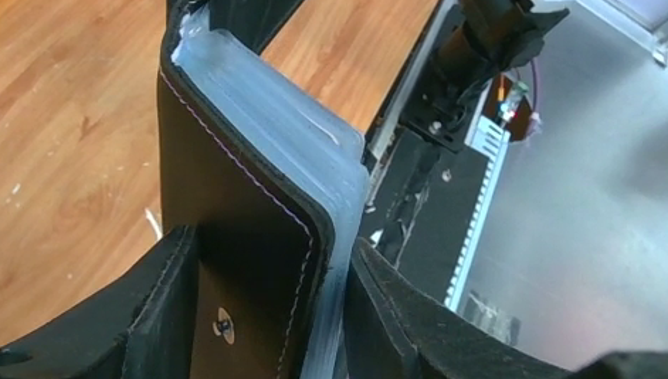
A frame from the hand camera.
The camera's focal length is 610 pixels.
[INFO] depth offset point x=589, y=182 relative to point x=412, y=202: 0.118 metres
[INFO] depth to point x=217, y=359: 0.158 metres
[INFO] range to point x=437, y=83: 0.650 metres
[INFO] point x=321, y=219 z-depth: 0.114 metres
[INFO] distance from camera to point x=60, y=320: 0.089 metres
[INFO] point x=490, y=40 depth from viewpoint: 0.577 metres
[INFO] direct distance point x=437, y=83–point x=60, y=320: 0.595 metres
